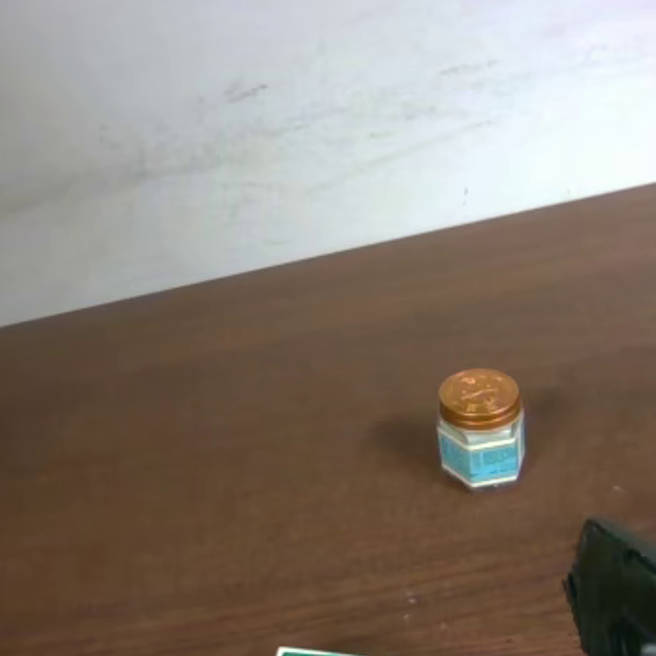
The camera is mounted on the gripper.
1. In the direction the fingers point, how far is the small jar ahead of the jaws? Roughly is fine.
0.18 metres.
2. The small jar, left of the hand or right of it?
Right.
